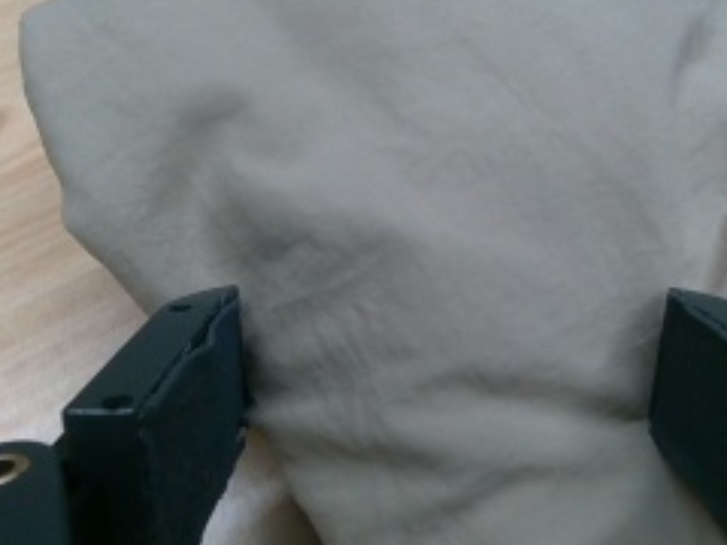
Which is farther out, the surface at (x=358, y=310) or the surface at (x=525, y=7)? the surface at (x=525, y=7)
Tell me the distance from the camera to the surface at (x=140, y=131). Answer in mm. approx. 101 mm
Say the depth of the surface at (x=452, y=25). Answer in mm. approx. 107 mm
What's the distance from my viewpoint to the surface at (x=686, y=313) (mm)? approx. 87 mm
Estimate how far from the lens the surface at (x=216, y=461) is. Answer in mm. approx. 84 mm
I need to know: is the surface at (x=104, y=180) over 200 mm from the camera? no
